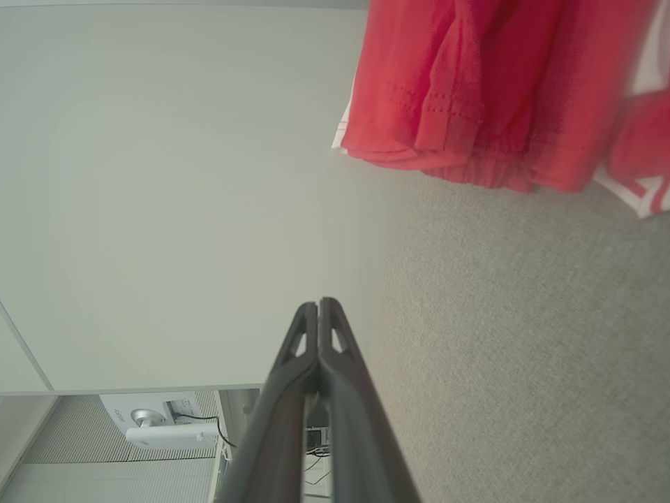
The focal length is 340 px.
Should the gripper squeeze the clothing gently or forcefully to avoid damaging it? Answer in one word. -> Gently
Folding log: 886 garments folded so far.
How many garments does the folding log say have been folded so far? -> 886 garments
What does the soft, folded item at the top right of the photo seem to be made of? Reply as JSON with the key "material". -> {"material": "fabric"}
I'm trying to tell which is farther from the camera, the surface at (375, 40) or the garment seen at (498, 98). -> The surface at (375, 40).
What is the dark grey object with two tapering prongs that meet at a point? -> A robot gripper
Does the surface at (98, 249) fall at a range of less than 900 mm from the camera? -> Yes.
